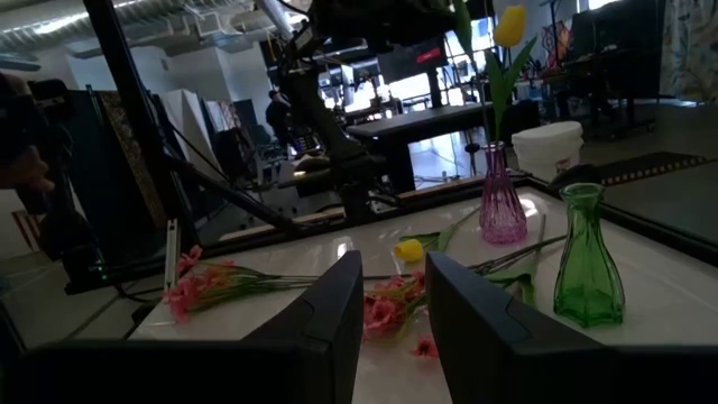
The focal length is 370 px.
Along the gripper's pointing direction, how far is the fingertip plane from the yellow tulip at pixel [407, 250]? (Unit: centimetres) 39.2
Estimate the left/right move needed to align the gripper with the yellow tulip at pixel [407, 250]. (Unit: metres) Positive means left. -0.060
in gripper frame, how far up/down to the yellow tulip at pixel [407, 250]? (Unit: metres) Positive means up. -0.201
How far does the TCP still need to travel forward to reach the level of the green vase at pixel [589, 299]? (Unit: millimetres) 194
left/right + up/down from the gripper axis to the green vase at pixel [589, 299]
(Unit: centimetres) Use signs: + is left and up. (-20.6, -14.8)
